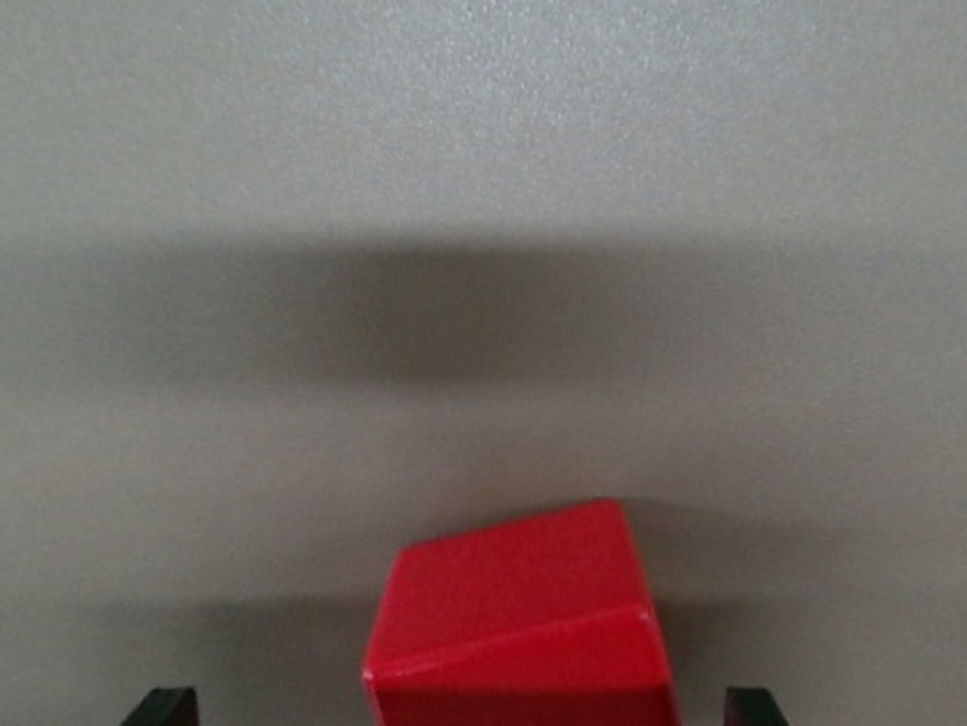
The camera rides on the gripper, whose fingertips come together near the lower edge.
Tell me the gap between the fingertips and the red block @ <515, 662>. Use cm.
2.5 centimeters

